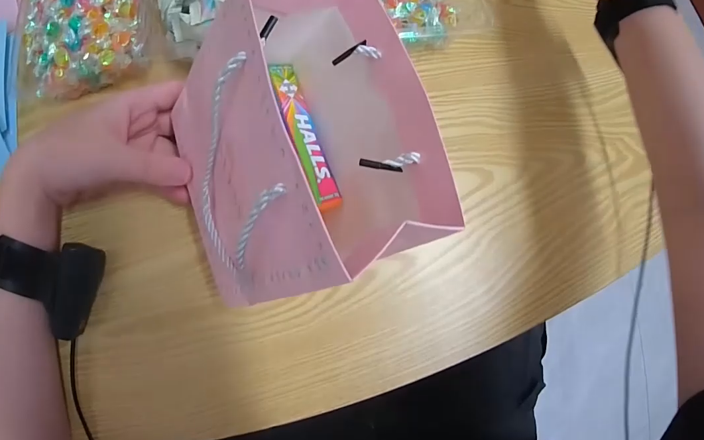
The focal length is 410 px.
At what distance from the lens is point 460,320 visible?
11.91 inches

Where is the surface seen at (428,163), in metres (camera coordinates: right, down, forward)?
(0.036, -0.026, 0.188)

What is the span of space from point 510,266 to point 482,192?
0.213 feet

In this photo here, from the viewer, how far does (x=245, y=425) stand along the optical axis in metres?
0.272

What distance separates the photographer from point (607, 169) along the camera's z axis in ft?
1.106

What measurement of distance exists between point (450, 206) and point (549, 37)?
29.0cm

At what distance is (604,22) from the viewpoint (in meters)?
0.252

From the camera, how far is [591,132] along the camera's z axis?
341 millimetres

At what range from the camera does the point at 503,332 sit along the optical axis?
0.306 m

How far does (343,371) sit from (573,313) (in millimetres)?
344

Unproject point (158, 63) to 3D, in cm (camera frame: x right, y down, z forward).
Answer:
(-15.5, -12.1, 28.1)

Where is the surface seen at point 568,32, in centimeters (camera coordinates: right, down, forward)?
(22.8, -19.3, 35.3)

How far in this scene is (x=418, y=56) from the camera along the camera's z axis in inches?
12.83

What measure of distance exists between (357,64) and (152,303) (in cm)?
21.5

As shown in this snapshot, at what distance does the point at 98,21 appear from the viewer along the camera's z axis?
0.771 ft

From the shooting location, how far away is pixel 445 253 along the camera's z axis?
0.305 metres
